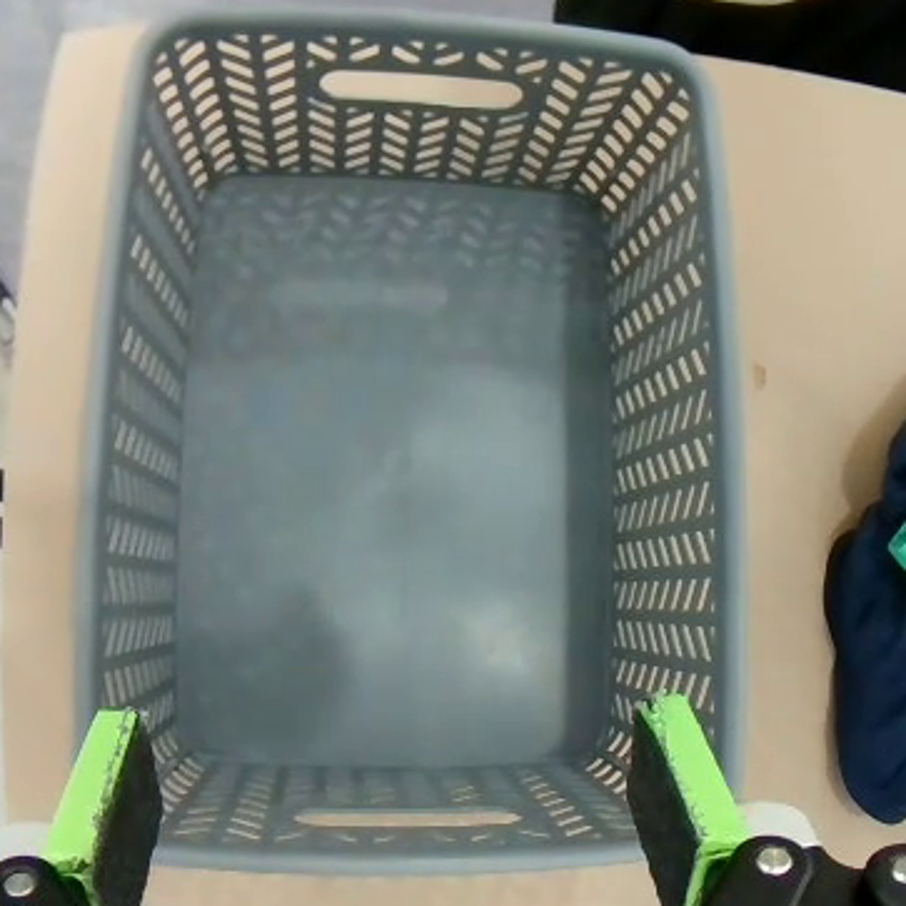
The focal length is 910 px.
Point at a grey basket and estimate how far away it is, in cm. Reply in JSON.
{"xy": [410, 522], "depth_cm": 41.4}
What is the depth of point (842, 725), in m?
0.422
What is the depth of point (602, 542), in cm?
42.4
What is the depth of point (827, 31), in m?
0.625
